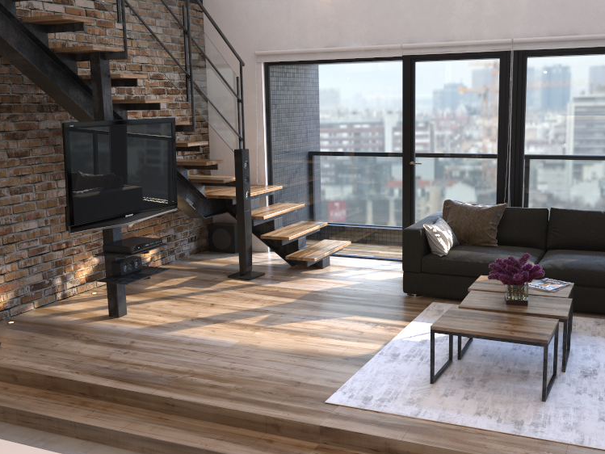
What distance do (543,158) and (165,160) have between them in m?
3.40

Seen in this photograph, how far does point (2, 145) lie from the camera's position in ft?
18.2

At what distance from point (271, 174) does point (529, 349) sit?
3899 millimetres

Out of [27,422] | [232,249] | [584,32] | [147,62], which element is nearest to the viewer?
[27,422]

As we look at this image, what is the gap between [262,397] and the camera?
401cm

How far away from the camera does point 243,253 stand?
265 inches

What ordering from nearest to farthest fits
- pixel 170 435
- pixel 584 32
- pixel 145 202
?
pixel 170 435, pixel 145 202, pixel 584 32

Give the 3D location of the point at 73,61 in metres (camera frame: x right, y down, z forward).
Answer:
(-1.70, -1.23, 5.40)

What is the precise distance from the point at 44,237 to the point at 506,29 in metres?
4.39

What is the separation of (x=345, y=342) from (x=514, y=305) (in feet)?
3.87

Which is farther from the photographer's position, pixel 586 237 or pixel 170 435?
pixel 586 237

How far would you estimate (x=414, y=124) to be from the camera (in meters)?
7.01

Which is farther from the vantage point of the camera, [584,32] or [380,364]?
[584,32]

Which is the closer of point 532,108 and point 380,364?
point 380,364

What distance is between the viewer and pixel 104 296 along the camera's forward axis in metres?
6.27

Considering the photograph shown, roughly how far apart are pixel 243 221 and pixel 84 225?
1912mm

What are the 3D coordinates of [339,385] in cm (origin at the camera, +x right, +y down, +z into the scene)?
(22, 92, 415)

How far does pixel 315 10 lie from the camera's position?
720cm

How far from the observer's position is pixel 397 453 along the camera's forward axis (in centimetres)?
348

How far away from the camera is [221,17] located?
7.68 meters

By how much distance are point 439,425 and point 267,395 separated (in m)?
0.99

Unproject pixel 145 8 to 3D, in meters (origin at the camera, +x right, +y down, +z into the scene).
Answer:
(-1.18, -1.64, 5.45)

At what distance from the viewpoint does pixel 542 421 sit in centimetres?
359
